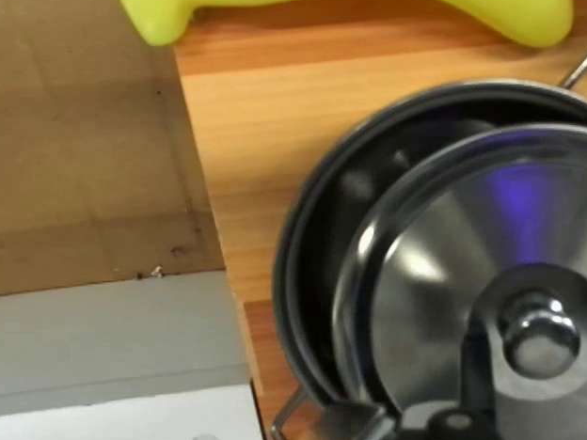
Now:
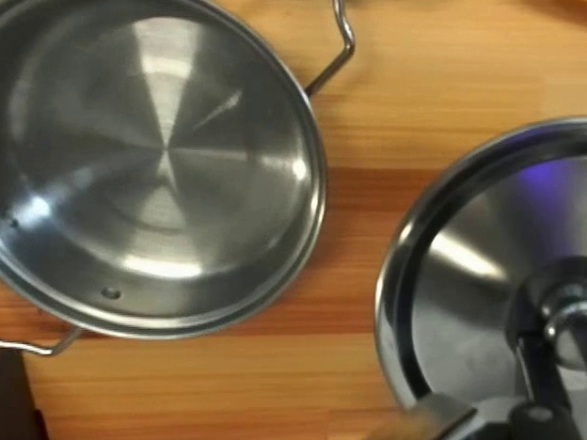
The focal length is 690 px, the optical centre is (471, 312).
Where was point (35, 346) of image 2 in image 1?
out of view
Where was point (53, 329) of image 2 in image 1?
out of view
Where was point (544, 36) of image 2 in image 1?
out of view
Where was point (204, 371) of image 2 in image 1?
out of view
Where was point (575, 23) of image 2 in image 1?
out of view
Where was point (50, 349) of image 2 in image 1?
out of view
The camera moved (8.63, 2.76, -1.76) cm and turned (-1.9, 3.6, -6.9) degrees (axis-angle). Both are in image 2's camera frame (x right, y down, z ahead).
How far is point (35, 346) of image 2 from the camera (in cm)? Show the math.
In image 1: out of view, so can't triangulate
Depth ≈ 23.4 cm
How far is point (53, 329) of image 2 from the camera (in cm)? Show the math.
In image 1: out of view, so can't triangulate
Depth ≈ 23.6 cm
